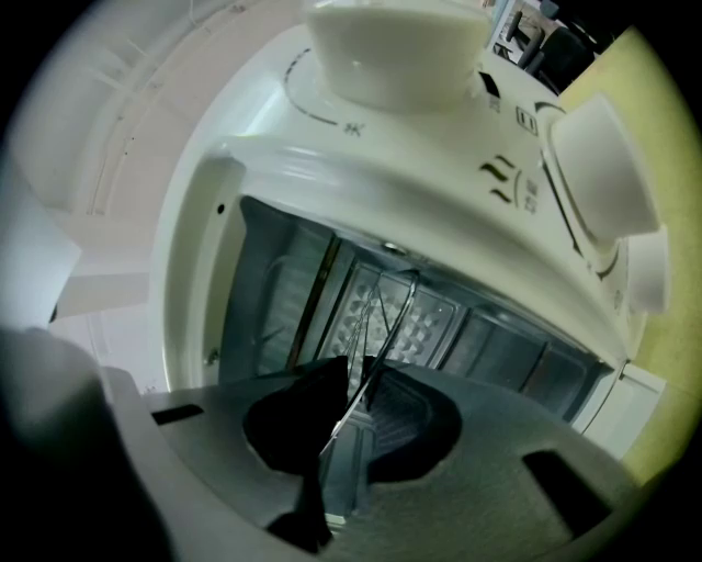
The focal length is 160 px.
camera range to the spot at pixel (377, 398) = 0.089 meters
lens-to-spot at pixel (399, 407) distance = 0.069 meters
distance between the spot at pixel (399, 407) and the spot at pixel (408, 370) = 0.020 meters
